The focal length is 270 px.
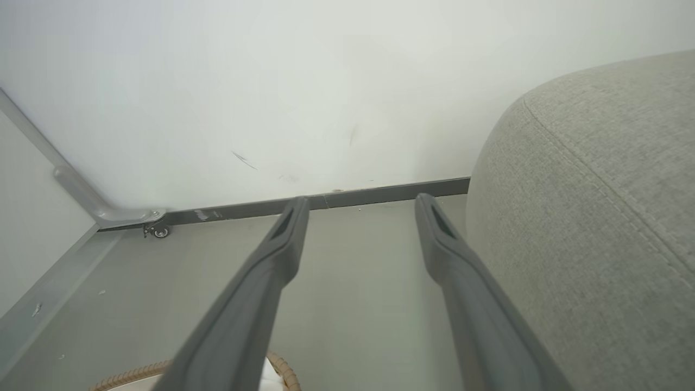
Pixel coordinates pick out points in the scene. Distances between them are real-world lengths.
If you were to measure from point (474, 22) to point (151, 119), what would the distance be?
2.151 feet

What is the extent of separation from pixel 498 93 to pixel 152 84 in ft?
2.18

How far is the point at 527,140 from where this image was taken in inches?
8.70

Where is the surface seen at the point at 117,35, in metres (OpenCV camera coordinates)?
(-0.428, -0.327, 0.470)

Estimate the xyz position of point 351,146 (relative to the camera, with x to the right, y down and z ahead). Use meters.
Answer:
(0.000, -0.149, 0.586)

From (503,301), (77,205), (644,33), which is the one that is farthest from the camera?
(77,205)

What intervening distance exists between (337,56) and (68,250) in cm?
81.2

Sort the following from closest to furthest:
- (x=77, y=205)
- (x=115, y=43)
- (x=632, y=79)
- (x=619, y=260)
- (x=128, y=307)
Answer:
1. (x=619, y=260)
2. (x=632, y=79)
3. (x=115, y=43)
4. (x=128, y=307)
5. (x=77, y=205)

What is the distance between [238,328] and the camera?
0.215ft

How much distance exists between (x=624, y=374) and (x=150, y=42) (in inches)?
28.32

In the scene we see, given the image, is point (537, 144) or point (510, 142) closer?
point (537, 144)

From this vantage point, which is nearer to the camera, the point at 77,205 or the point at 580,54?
the point at 580,54

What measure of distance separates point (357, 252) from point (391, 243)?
78 millimetres

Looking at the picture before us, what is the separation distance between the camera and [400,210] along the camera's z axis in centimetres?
66.0

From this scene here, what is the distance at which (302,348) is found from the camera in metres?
0.47

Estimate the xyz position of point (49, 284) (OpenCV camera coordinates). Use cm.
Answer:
(-72.8, 16.8, 61.3)

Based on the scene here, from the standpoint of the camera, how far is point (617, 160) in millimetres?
154

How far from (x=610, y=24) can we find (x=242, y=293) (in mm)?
620

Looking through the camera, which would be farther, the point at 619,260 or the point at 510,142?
the point at 510,142

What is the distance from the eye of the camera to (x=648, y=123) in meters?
0.15

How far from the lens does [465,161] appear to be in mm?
588

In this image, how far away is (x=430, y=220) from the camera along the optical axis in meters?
0.10

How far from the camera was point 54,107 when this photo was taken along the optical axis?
0.57m
